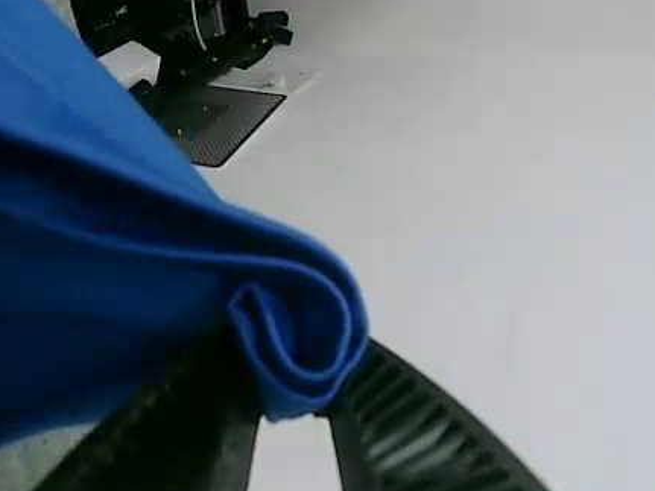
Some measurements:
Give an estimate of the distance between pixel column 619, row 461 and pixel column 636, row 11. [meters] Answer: 0.792 meters
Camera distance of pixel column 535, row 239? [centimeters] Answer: 84.5 centimeters
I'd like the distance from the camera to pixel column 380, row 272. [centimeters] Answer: 85.6 centimeters
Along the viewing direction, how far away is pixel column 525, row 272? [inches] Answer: 31.7 inches
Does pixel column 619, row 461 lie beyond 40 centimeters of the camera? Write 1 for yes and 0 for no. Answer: 1
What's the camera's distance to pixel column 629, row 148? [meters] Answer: 0.946 meters
